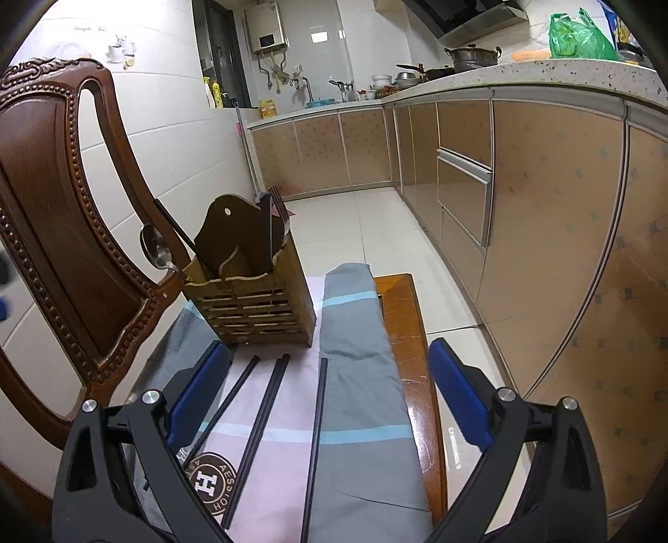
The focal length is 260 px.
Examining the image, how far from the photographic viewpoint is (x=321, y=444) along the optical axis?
0.690 ft

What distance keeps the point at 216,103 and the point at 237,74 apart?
962mm

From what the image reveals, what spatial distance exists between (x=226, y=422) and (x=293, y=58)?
280.0 centimetres

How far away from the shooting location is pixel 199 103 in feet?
3.672

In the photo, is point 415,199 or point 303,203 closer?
point 415,199

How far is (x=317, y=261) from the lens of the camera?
1332mm

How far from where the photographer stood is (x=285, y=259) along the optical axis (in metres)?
0.277

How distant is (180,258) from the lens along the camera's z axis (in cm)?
41.3

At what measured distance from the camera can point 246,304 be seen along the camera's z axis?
0.295 metres

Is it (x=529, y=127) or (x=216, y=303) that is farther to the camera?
(x=529, y=127)

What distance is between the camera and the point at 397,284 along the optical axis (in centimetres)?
40.4

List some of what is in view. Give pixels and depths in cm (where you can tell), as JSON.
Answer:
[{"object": "green plastic bag", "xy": [580, 35]}, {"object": "steel pot", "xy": [471, 57]}, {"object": "speckled countertop", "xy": [555, 69]}, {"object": "water heater", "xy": [269, 27]}, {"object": "striped cloth", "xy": [358, 355], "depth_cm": 29.4}, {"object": "carved wooden chair", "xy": [62, 200]}]

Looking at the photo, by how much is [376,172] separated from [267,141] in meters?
0.984

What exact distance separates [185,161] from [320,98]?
1.681m

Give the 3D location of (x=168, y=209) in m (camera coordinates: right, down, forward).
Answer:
(-0.701, -0.268, 0.926)

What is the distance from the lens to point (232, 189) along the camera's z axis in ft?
5.066

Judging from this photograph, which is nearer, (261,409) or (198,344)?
(261,409)

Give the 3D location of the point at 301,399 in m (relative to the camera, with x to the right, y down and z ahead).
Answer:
(-0.033, 0.144, 0.263)
